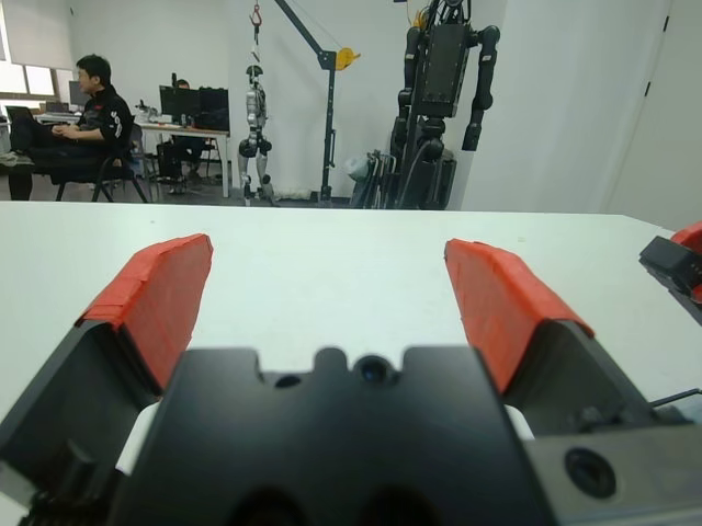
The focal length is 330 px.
Prompt: Can you tell me whether the spot at pixel (x=293, y=155) or the spot at pixel (x=512, y=178) is closer to the camera?
Response: The spot at pixel (x=512, y=178)

Prompt: whats closer to the camera the spot at pixel (x=643, y=88) or the spot at pixel (x=149, y=29)
Response: The spot at pixel (x=643, y=88)

Prompt: The spot at pixel (x=365, y=276) nearer to the lens than the spot at pixel (x=612, y=144)? Reply YES or NO.
Response: YES

